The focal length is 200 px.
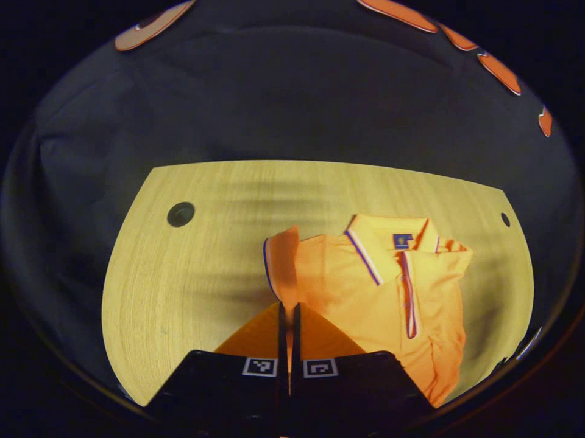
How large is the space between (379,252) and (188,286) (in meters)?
0.297

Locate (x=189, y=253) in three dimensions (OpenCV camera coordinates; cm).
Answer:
(-16.6, 6.2, 27.8)

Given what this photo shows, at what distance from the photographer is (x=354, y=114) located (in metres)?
0.287

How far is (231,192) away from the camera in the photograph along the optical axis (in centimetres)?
35.3

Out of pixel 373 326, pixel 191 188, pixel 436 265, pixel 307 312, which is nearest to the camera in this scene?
pixel 307 312

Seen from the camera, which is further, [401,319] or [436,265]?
[436,265]

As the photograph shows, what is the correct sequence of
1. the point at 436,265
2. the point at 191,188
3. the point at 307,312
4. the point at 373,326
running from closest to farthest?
the point at 307,312
the point at 373,326
the point at 436,265
the point at 191,188

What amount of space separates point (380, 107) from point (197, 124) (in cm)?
33.0

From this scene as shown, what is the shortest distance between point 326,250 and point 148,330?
326 mm

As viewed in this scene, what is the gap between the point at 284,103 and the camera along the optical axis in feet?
0.873

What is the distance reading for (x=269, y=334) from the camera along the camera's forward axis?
92 millimetres

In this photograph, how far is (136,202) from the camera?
13.46 inches

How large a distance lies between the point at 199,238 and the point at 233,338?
0.804ft

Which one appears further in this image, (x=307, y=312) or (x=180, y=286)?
(x=180, y=286)

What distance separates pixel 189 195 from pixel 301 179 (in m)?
0.228

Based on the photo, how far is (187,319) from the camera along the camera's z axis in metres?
0.214

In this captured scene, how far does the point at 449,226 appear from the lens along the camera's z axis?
30.7 centimetres

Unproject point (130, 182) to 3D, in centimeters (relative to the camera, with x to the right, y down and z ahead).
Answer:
(-42.8, -11.5, 37.2)

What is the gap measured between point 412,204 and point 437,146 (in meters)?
0.167

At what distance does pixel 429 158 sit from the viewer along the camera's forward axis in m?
0.349

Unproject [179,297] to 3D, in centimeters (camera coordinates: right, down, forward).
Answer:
(-17.0, 13.2, 23.4)

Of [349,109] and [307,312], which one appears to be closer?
[307,312]

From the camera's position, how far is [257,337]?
0.088 metres
